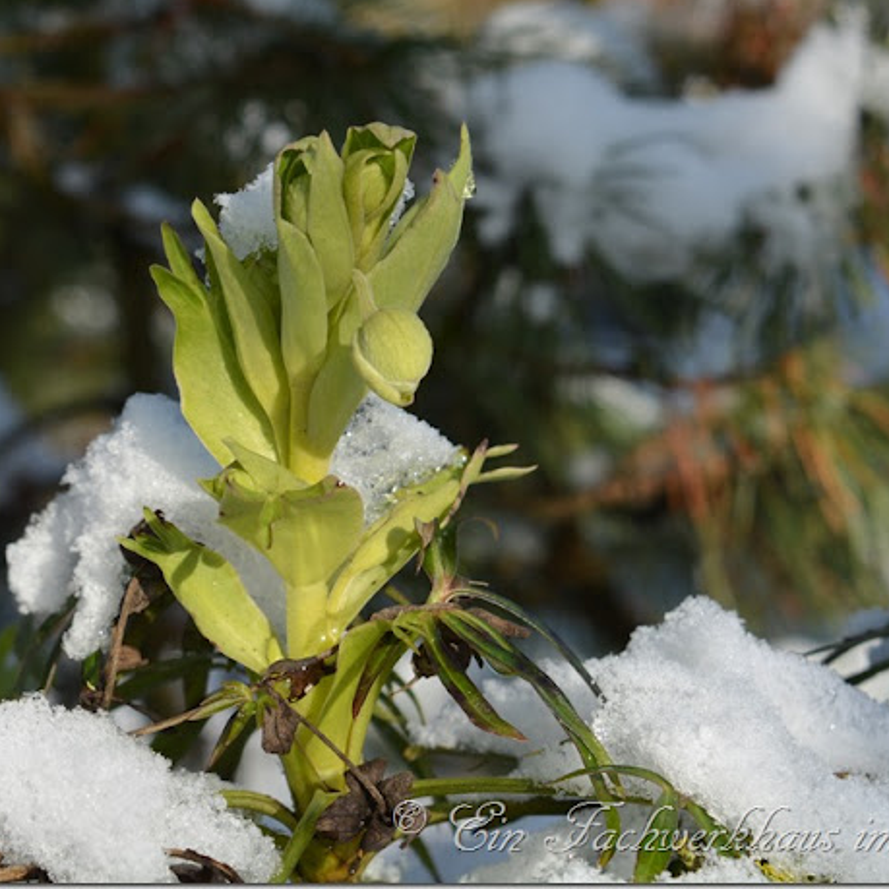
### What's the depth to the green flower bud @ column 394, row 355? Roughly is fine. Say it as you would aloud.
forty-four centimetres

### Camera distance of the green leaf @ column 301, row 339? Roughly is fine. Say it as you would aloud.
forty-six centimetres

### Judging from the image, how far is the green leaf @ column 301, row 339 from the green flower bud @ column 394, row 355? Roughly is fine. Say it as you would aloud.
three centimetres

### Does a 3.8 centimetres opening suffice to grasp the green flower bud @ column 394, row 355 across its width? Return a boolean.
true

